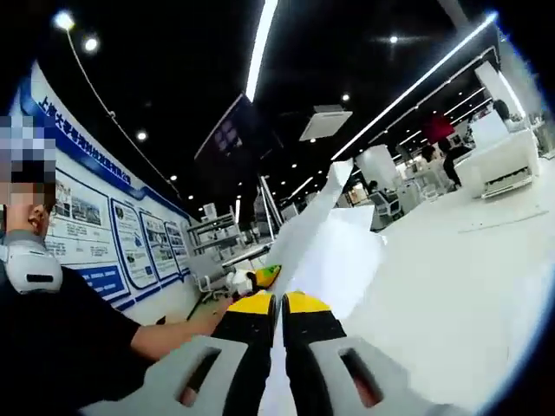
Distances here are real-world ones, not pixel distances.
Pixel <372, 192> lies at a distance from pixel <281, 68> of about 9 ft.
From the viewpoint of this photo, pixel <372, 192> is 11 ft away.
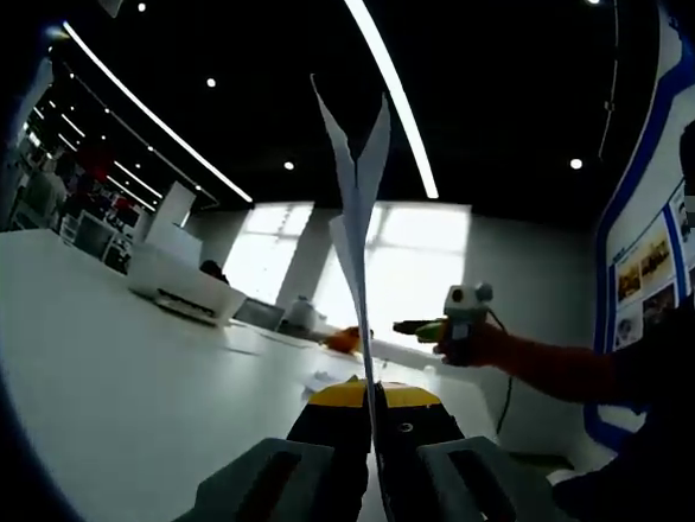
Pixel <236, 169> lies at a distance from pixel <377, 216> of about 9 ft.
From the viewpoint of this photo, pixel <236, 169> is 13 ft away.
